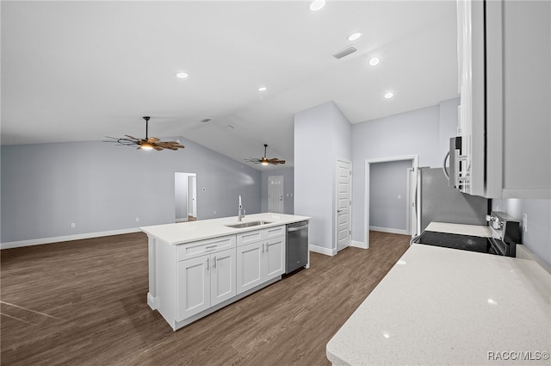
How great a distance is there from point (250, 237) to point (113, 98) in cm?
304

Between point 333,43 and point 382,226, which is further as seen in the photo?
point 382,226

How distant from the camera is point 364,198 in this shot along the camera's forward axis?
16.9 feet

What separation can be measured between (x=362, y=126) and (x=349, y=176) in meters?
1.24

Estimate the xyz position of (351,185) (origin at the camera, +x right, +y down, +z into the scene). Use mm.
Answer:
(1791, 61, 5340)

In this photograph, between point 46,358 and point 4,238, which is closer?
point 46,358

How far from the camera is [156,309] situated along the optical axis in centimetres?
260

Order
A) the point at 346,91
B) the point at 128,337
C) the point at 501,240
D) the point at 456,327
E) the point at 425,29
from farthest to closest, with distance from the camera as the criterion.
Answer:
the point at 346,91
the point at 425,29
the point at 128,337
the point at 501,240
the point at 456,327

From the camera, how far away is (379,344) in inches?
27.6

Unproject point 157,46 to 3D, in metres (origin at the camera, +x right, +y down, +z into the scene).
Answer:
(-1.24, -1.42, 2.38)

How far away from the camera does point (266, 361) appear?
1831mm

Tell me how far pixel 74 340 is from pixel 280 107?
4583 mm

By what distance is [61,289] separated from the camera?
10.3 feet

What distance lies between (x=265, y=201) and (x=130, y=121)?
23.7 ft

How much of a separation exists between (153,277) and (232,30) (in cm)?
281

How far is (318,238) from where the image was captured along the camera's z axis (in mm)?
4770

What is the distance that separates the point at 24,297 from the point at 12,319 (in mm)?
611

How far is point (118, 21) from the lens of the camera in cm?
195

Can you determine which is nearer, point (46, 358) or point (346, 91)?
point (46, 358)

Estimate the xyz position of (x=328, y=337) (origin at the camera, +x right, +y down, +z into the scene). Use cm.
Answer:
(49, 143, 210)

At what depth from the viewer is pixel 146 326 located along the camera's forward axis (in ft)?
7.51

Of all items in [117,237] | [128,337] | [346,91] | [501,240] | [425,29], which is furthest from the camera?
[117,237]

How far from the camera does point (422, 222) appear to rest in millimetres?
3197
